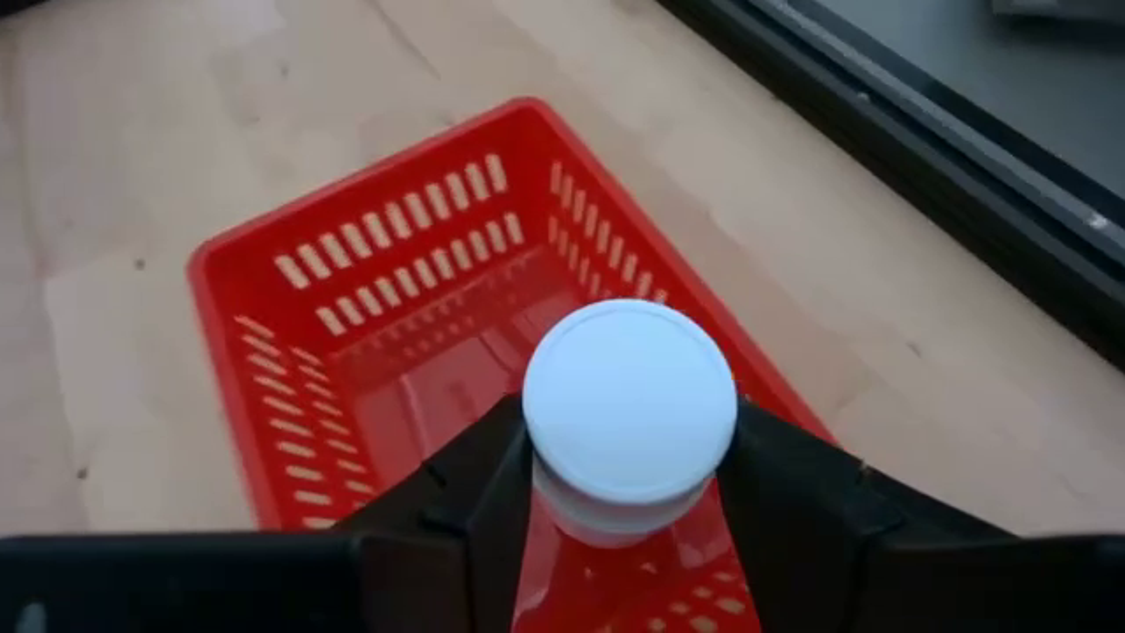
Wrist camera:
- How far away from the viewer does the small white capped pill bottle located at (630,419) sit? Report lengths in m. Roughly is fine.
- 0.09 meters.
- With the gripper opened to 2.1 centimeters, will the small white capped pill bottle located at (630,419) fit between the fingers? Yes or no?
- No.
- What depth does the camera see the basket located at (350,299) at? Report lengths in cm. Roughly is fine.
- 19 centimeters.
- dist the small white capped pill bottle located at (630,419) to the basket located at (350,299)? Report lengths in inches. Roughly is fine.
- 5 inches.
